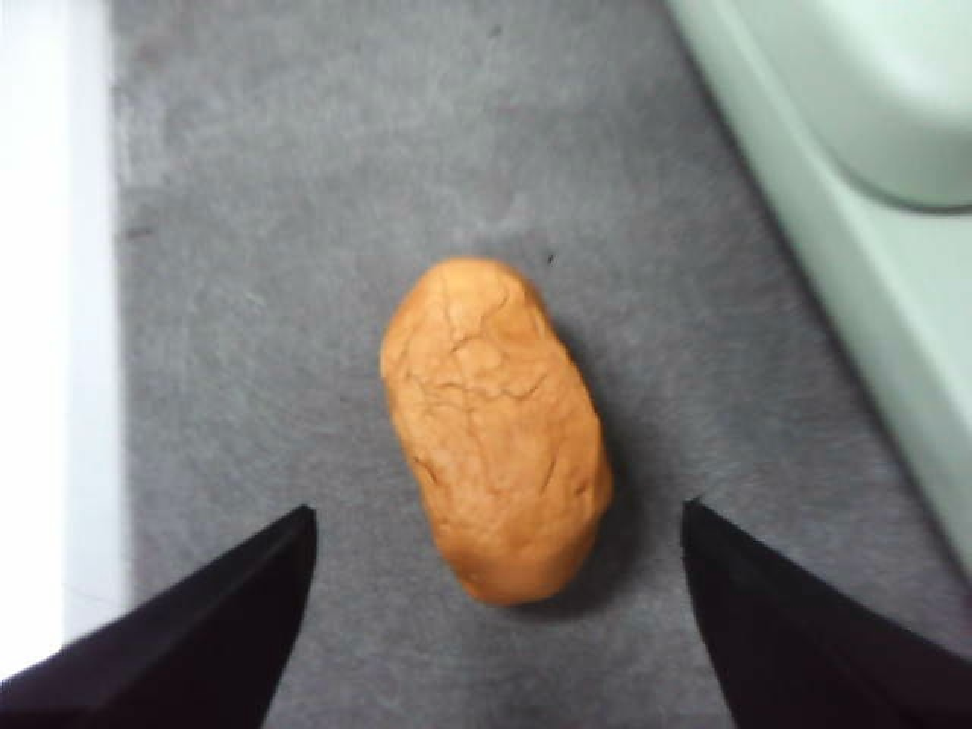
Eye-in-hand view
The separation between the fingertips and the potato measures 3.8 cm.
